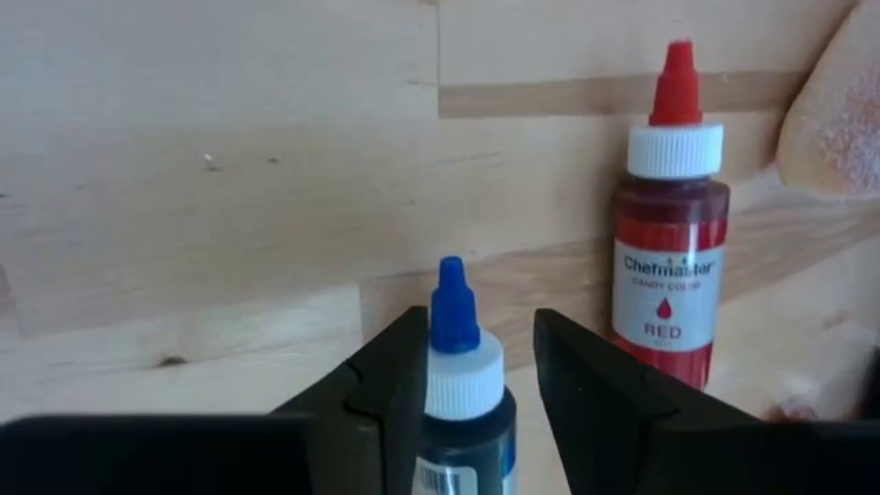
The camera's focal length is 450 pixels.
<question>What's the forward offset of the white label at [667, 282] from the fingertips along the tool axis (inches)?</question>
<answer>Looks like 1.5 inches.</answer>
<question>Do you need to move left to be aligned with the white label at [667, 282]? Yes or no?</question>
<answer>No.</answer>
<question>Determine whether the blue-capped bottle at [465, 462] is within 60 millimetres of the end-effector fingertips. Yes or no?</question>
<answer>Yes.</answer>
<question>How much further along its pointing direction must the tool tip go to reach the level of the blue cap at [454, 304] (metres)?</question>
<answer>About 0.008 metres.</answer>
